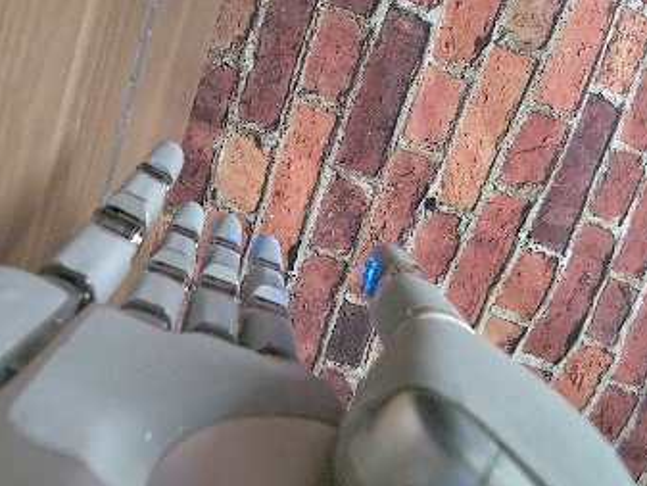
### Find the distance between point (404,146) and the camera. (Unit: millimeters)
It's roughly 572 millimeters from the lens.

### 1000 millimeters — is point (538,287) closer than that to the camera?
yes

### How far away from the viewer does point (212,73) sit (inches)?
That's 19.6 inches.

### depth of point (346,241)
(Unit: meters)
The camera is 0.588 meters from point (346,241).

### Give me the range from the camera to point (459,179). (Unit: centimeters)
The depth is 59.6 centimeters.

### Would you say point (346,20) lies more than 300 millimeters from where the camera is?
yes

